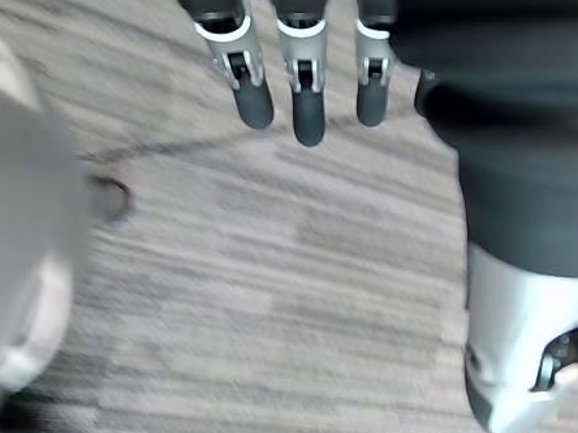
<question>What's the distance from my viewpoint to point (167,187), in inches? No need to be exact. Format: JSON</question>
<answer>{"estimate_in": 23}</answer>
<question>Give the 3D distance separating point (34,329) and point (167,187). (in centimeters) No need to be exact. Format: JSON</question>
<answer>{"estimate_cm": 41}</answer>
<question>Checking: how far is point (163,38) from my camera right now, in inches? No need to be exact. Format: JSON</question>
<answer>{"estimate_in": 22}</answer>
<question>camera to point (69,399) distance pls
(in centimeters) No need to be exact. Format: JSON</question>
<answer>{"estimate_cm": 56}</answer>
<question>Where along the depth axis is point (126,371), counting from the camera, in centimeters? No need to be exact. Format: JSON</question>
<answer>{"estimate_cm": 57}</answer>
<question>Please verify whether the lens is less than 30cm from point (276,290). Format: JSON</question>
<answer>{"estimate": false}</answer>
